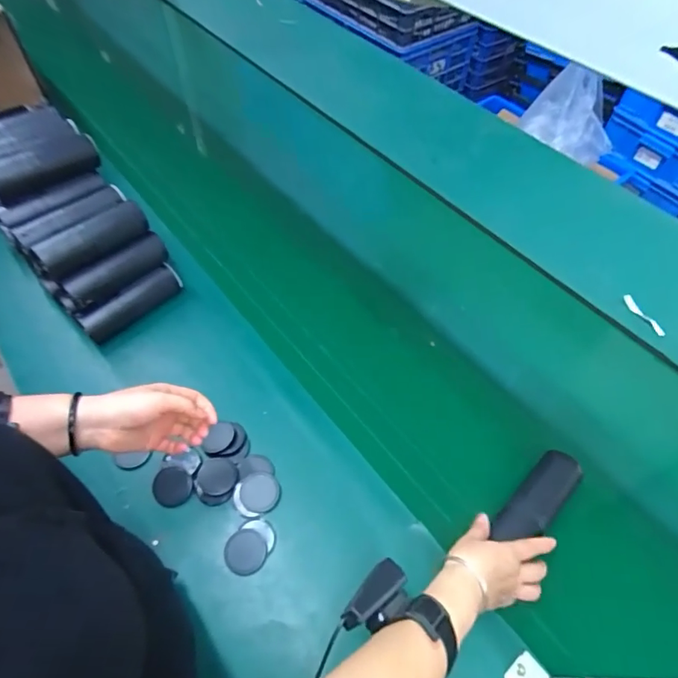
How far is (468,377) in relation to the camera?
75.4cm

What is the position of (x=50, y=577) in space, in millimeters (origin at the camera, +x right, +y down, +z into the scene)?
(-151, 125, 245)

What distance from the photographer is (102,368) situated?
76.8 cm

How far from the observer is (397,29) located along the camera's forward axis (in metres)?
1.726

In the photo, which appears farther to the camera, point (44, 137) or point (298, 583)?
point (44, 137)

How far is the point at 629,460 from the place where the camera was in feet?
2.764

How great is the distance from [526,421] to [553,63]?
1.532 metres

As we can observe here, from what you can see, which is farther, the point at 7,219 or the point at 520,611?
the point at 7,219

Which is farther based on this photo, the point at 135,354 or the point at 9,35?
the point at 9,35

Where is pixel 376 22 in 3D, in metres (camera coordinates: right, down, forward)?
(0.139, -1.184, 1.750)

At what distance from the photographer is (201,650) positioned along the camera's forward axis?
53.3 centimetres

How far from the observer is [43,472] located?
11.76 inches

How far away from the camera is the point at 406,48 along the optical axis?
1.799 metres

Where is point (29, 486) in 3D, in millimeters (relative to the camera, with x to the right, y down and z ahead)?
(-183, 87, 277)

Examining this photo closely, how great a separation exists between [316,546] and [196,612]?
0.159 m

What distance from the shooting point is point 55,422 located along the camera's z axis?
0.439m

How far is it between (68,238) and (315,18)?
47.93 inches

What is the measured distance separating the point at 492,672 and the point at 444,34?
2049 mm

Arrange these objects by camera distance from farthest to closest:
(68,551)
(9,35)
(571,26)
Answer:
(9,35) → (68,551) → (571,26)

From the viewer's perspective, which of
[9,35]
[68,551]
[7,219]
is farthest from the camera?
[9,35]

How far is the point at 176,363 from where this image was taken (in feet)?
2.506

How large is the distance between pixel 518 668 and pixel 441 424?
0.304 m

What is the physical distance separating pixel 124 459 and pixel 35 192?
459 millimetres
